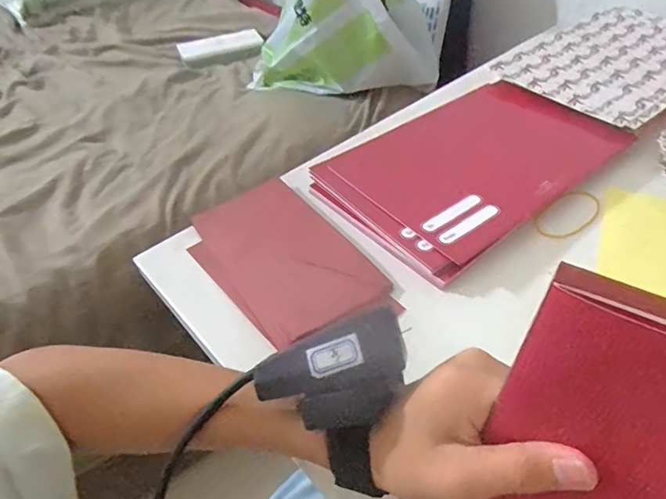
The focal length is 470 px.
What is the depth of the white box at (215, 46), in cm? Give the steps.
Edges: (178, 51), (262, 37)
Physical size ≈ 17.9 cm
Size in the image = √((262 - 178)² + (51 - 37)²) = 85 px
Depth = focal length × physical size / size in the image = 470 × 17.9 / 85 = 99.0 cm
